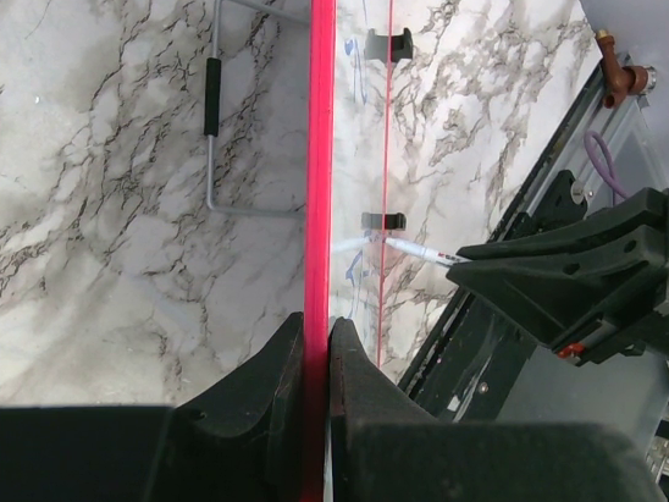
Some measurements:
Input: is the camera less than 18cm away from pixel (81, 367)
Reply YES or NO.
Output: NO
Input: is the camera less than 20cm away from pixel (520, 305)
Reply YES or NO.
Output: NO
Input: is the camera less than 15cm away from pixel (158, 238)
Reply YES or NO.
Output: NO
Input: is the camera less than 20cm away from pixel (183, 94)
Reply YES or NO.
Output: NO
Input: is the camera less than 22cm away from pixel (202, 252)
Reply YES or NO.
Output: NO
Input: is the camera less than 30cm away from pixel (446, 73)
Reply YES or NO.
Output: NO
